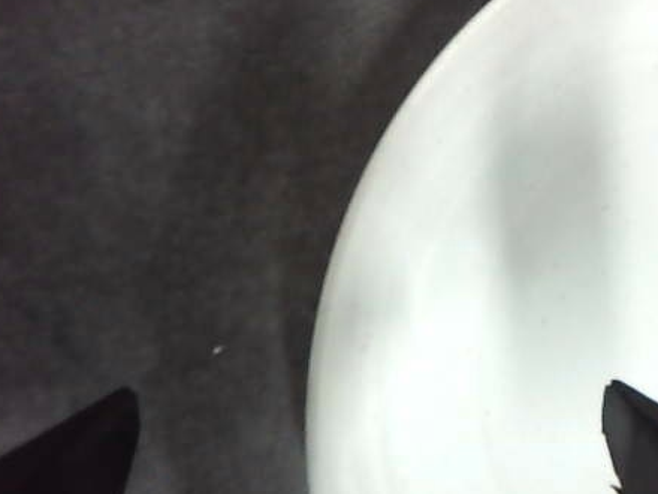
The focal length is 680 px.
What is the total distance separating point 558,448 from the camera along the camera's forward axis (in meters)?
0.159

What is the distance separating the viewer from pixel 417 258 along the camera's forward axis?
5.64 inches

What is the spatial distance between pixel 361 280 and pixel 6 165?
0.073 metres

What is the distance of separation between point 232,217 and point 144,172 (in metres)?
0.020

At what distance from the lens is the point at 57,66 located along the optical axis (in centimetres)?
13.9

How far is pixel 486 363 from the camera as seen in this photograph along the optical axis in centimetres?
15.4

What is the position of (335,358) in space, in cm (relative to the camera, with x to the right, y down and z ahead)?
(0.1, 2.1, 13.0)

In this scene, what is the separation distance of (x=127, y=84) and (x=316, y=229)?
1.91 inches

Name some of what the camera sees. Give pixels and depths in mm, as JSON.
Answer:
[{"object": "white plate", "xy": [570, 256], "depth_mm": 157}, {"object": "desk", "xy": [62, 107], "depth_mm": 139}]

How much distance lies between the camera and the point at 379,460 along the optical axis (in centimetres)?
14.0

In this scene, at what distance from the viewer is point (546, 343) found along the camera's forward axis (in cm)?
15.7

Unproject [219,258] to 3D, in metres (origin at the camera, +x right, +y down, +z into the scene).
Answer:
(-0.023, 0.002, 0.146)

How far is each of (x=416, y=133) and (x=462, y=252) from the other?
1.30 inches

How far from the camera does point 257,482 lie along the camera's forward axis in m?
0.150

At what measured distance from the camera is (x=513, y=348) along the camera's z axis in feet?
0.511
